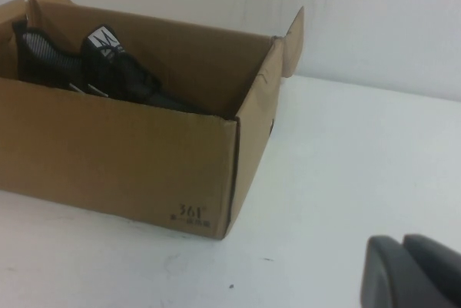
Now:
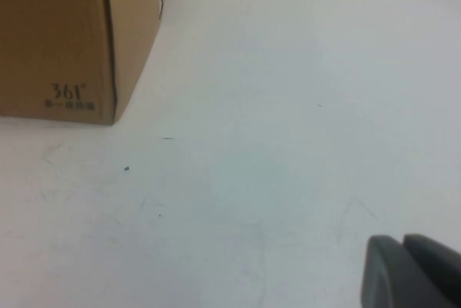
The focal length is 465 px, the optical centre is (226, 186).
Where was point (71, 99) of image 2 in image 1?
[192, 217]
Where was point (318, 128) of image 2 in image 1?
hidden
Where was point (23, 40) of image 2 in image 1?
[164, 172]
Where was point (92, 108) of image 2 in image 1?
[208, 225]
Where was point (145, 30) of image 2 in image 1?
[257, 153]
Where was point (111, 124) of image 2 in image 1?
[221, 239]
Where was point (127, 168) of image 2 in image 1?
[231, 286]
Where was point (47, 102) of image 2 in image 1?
[172, 216]
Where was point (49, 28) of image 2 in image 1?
[187, 167]
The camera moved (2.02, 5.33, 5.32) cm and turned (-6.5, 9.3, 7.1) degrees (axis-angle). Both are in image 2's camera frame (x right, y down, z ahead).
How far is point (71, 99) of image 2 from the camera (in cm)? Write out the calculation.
In image 1: (192, 217)
Lens distortion: small
Without the rotation = (192, 217) rotated by (6.5, -9.3, -7.1) degrees = (116, 173)
Disparity in y = 173 - 99 = 74 px
Pixels from centre = 173 - 186 = -13 px
Depth = (focal length · move down - pixels from centre · move ahead) / disparity = (465 · 5.33 - (-13) · 5.32) / 74 = (2478.45 - (-69.16)) / 74 = 2547.61 / 74 = 34.4 cm
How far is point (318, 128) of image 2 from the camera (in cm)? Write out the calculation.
In image 1: hidden, so can't triangulate
Depth by eye ≈ 38.5 cm
